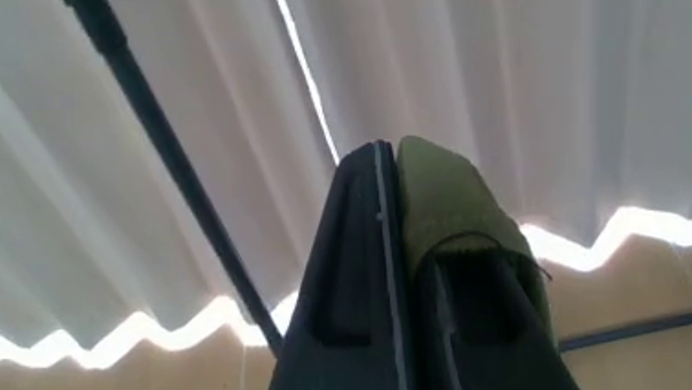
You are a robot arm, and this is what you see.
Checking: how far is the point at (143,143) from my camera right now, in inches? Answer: Roughly 35.0 in.
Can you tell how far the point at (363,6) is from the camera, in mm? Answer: 756 mm from the camera.
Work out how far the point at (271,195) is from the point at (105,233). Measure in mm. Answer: Looks like 299 mm.
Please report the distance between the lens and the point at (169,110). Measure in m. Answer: The depth is 0.838 m.
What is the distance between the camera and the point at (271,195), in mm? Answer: 991 mm or so.
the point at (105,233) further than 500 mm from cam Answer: Yes
